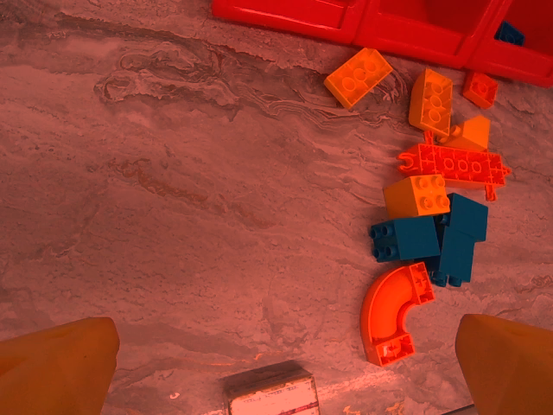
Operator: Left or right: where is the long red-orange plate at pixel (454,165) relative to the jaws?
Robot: right
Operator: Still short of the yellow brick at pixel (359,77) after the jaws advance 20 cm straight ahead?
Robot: Yes.
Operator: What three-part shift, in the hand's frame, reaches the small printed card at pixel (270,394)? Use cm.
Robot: left by 0.9, then down by 13.1, then forward by 7.6
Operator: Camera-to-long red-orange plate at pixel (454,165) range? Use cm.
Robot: 30.4
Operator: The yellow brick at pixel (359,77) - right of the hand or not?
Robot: Yes.
